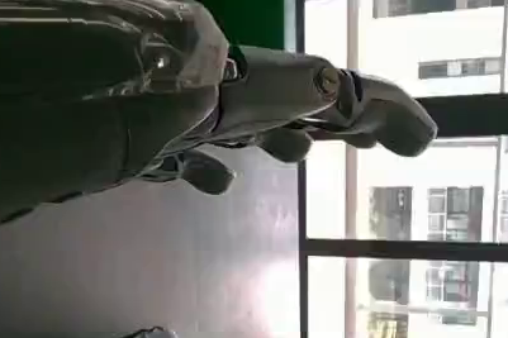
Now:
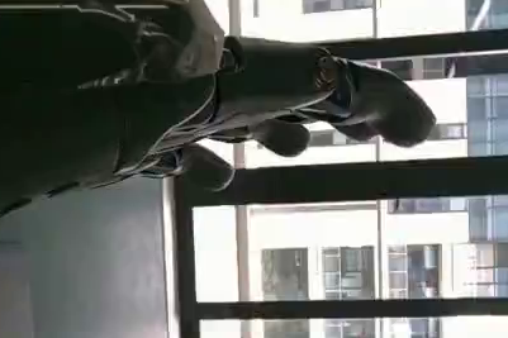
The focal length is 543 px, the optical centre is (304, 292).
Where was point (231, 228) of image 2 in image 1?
[340, 164]
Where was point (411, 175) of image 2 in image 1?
out of view
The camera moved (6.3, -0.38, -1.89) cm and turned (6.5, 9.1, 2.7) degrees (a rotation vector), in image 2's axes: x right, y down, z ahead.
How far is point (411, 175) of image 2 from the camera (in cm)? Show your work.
In image 1: out of view, so can't triangulate
Depth ≈ 219.3 cm
